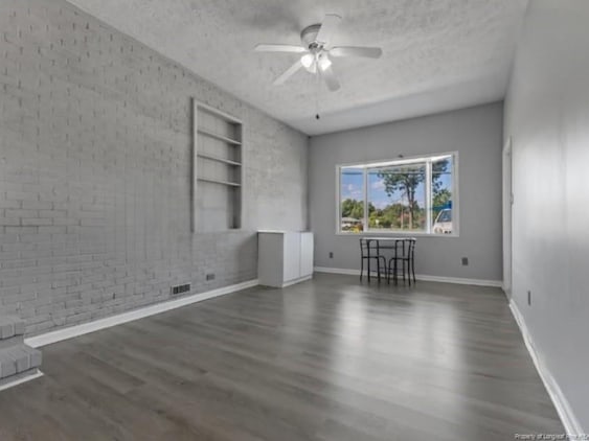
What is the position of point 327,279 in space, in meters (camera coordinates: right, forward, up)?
(0.62, 5.69, -1.08)

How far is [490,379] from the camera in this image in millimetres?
2009

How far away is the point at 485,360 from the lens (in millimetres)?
2311

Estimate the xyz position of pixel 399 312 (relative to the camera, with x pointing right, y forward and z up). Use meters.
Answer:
(1.20, 3.54, -1.06)

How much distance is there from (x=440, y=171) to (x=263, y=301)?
3959 mm

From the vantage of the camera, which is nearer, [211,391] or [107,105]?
[211,391]

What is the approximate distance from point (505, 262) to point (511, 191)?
3.71 feet

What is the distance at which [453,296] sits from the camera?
433 centimetres

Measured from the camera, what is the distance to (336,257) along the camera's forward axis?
21.4 ft

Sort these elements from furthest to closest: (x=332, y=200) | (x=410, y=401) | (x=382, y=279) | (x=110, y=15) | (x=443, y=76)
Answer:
(x=332, y=200), (x=382, y=279), (x=443, y=76), (x=110, y=15), (x=410, y=401)

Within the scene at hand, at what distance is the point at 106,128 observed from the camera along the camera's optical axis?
3.18m

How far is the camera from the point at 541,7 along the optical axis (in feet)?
7.46

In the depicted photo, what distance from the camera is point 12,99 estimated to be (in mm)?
2541

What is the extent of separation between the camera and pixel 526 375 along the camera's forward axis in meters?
2.06

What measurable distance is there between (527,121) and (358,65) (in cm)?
202

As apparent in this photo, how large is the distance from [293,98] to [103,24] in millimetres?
2593

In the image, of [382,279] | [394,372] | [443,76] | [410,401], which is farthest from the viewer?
[382,279]

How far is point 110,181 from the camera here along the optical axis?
3210 mm

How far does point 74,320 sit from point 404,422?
2.90 m

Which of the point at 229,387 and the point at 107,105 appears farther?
the point at 107,105

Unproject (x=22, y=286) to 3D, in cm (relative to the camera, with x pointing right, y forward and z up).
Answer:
(-221, 258, -54)

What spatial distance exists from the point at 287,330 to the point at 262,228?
2.67 m

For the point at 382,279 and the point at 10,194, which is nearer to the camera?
the point at 10,194
